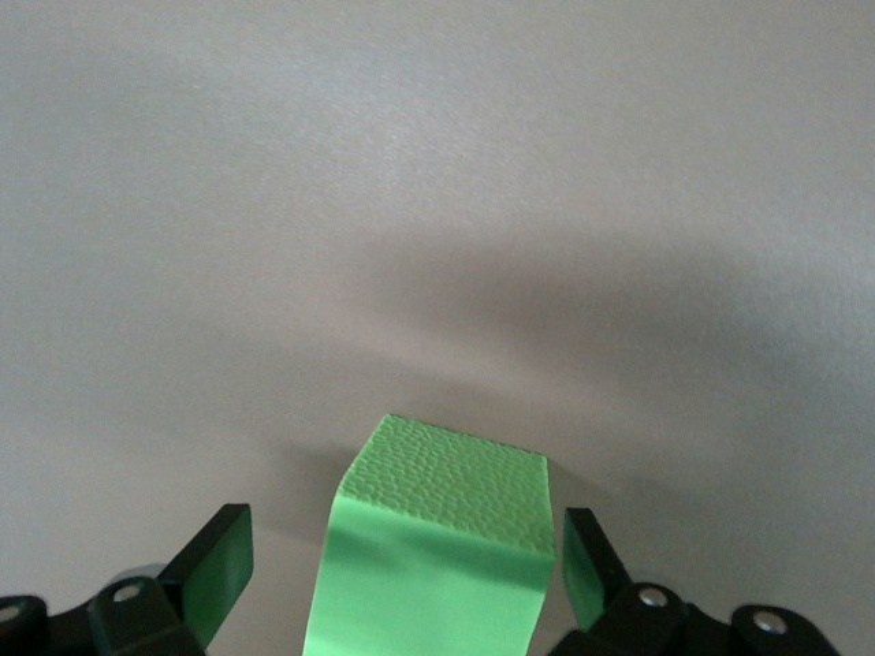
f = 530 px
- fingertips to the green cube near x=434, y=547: 42 millimeters
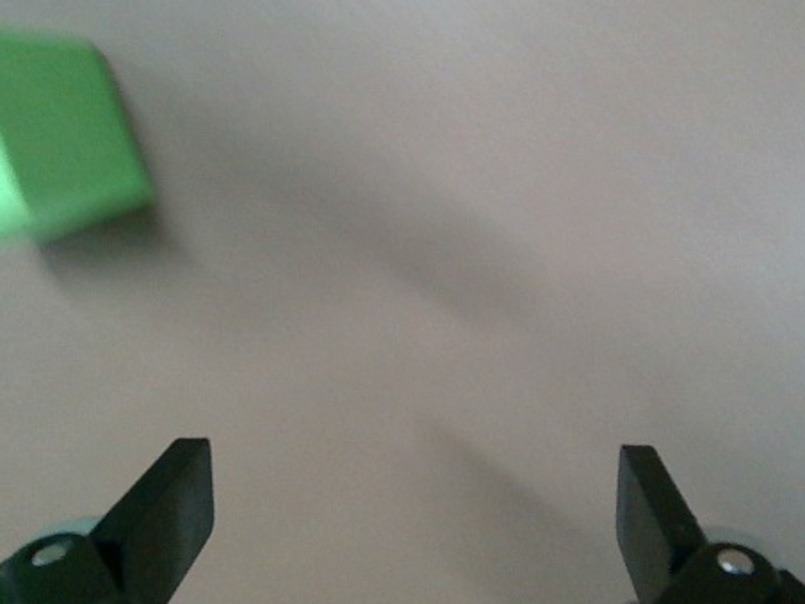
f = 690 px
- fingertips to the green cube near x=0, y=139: 153 millimeters
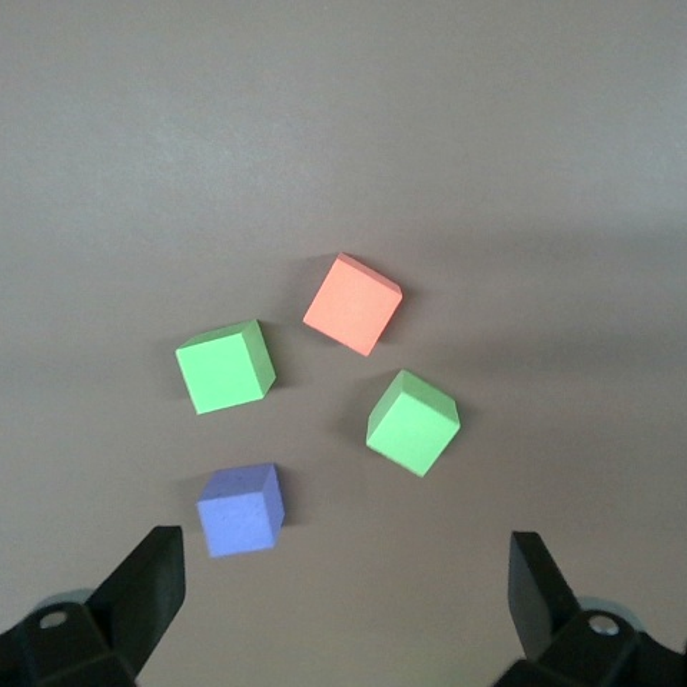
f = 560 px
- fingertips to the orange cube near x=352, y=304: 304 millimeters
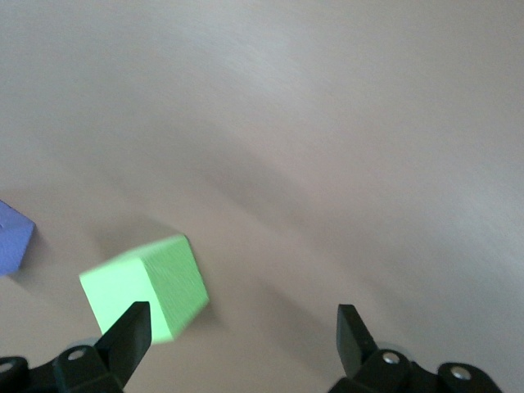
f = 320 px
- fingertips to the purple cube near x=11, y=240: 253 millimeters
